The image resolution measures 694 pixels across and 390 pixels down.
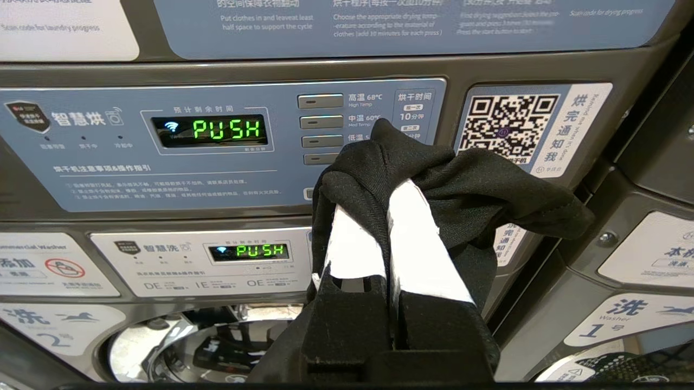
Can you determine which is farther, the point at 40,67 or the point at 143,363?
the point at 143,363

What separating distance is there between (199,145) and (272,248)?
124mm

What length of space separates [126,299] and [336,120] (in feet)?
1.026

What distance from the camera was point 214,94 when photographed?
7.99 inches

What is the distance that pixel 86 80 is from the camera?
193 millimetres

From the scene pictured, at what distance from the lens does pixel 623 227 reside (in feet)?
1.121

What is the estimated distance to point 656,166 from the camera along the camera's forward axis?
296mm

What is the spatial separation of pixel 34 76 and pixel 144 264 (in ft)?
0.612

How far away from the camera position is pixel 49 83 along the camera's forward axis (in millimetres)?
193

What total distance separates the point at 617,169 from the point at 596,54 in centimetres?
16.2

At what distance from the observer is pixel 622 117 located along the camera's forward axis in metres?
0.268

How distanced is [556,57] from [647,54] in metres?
0.063

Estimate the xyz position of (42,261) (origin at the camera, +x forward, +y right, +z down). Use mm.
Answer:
(319, -279, 61)

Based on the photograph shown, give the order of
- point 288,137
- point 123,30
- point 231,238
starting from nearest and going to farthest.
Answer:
1. point 123,30
2. point 288,137
3. point 231,238

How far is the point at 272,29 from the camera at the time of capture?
18.2 cm

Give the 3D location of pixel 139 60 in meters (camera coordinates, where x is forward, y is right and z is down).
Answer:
(0.187, -0.112, -0.072)

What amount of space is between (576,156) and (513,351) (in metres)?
0.416

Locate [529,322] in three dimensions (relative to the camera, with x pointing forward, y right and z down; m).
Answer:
(0.502, 0.260, 0.183)

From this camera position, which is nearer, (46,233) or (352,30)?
(352,30)

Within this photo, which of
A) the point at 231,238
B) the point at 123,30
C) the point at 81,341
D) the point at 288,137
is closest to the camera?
the point at 123,30

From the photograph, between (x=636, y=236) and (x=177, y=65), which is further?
(x=636, y=236)

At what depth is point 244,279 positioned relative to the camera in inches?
13.68

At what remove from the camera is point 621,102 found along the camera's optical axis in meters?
0.246
